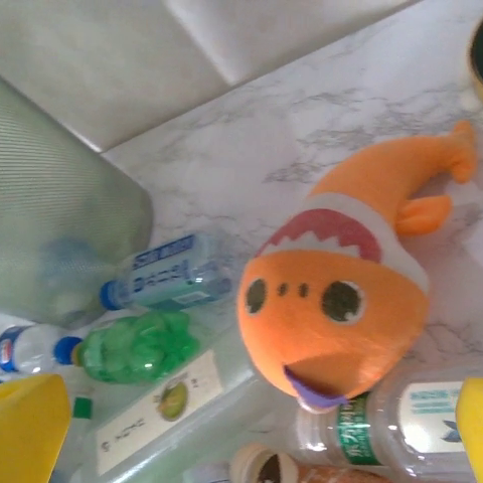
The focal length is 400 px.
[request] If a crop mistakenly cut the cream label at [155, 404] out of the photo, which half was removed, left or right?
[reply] left
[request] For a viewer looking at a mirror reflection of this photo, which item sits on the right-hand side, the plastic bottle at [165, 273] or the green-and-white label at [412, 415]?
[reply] the plastic bottle
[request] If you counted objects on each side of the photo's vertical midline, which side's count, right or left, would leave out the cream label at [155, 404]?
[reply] right
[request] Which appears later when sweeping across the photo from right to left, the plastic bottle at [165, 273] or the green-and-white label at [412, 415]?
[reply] the plastic bottle
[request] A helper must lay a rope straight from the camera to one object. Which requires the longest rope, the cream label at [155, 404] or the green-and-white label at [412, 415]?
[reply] the cream label
